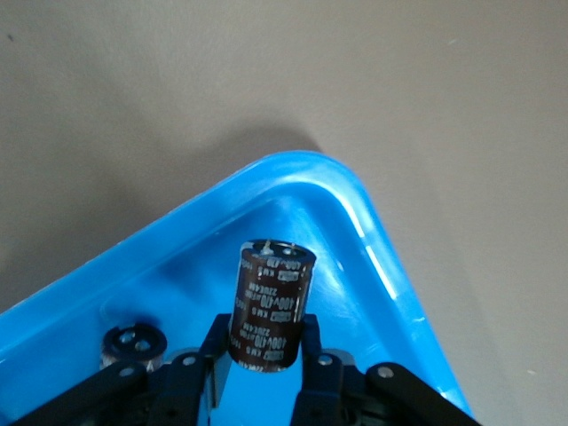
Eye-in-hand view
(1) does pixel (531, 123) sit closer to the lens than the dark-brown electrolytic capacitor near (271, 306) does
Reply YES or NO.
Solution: NO
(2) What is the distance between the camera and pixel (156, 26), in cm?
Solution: 14.1
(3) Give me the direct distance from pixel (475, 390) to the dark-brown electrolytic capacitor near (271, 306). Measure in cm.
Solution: 20.1
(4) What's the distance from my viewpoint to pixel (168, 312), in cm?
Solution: 17.4
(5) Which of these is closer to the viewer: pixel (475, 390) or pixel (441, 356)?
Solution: pixel (441, 356)
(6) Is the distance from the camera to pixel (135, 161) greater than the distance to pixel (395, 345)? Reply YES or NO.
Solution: NO
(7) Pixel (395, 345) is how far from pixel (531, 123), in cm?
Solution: 14.4
